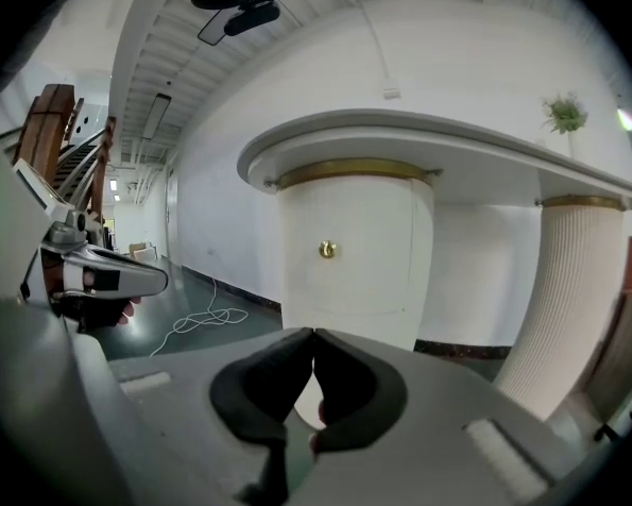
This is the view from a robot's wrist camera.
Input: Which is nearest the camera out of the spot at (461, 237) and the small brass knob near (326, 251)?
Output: I'd say the small brass knob near (326, 251).
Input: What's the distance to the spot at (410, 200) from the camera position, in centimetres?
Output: Maybe 23 centimetres.
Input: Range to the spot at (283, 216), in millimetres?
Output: 306 millimetres, roughly.
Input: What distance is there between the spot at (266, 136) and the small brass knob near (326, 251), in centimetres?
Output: Roughly 18 centimetres.
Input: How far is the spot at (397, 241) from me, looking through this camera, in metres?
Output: Close to 0.23 metres.
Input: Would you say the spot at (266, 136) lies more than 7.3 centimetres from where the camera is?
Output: Yes.
